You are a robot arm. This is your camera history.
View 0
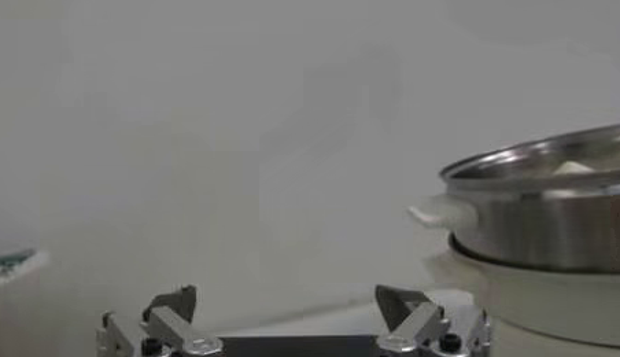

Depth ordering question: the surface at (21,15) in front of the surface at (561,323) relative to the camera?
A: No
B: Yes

A

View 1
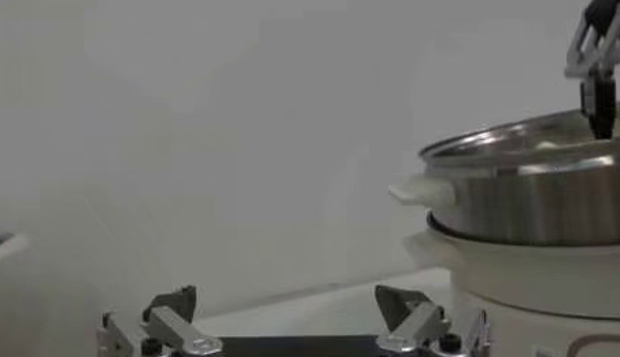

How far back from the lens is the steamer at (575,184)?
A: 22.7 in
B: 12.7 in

B

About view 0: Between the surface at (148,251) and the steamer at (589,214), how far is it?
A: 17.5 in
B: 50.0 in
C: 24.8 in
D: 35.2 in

C

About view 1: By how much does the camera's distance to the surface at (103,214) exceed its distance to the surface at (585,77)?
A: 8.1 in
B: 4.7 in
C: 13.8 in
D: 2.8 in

C

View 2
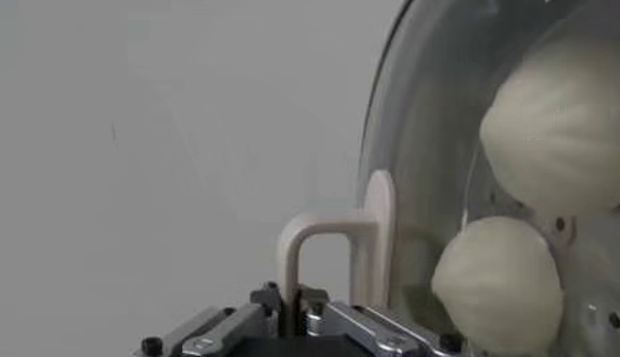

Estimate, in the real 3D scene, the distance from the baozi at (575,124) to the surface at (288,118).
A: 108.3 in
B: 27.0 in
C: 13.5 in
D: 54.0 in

C

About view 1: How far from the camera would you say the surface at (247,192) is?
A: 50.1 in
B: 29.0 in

B

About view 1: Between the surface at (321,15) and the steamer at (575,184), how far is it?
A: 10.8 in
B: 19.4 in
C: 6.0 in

B

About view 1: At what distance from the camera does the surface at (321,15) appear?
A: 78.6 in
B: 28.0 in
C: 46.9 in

B

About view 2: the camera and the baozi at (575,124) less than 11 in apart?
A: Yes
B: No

A

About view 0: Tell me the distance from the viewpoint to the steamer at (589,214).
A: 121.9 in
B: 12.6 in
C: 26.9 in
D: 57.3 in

B

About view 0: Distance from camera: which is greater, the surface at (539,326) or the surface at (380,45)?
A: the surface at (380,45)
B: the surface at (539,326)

A

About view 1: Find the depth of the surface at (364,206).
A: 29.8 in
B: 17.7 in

A

